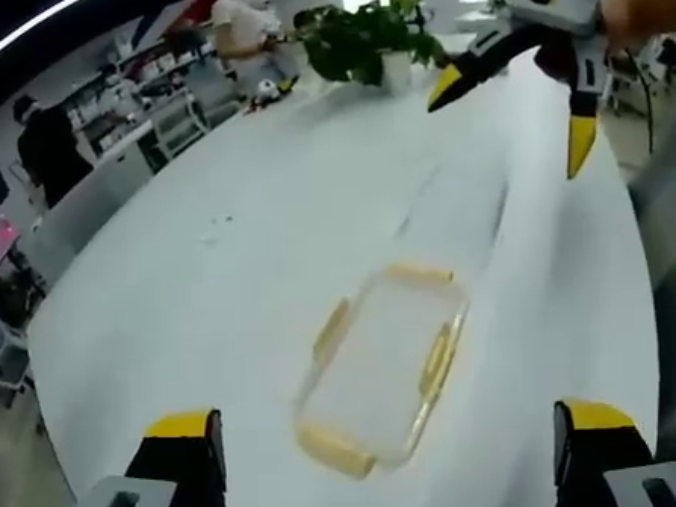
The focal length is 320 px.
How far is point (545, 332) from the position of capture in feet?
0.75

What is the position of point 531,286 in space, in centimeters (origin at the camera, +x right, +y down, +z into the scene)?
(18.3, 3.1, 26.4)

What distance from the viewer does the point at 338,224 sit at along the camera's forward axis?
1.361 feet

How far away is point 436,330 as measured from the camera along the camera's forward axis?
0.26m

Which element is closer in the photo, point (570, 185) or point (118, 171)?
point (570, 185)

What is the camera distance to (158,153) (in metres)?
2.38

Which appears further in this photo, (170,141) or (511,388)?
(170,141)

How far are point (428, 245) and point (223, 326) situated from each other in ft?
0.82

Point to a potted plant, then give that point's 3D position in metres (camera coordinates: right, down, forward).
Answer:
(365, 41), at (0.045, -0.504, 0.643)

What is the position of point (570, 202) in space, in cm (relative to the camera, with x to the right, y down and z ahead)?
(29.0, -6.8, 32.4)

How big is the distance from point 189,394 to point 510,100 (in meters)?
0.79

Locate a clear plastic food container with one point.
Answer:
(383,363)

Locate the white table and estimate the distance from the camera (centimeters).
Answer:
[229, 291], 38.6 centimeters

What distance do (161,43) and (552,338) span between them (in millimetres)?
5378

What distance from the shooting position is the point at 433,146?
504mm

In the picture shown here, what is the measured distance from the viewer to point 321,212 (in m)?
0.45

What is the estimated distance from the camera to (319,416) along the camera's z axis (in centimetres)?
24.0

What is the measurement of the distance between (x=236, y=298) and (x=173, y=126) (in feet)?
8.87

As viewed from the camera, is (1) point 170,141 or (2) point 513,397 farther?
(1) point 170,141

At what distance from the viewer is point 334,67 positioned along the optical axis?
754 millimetres
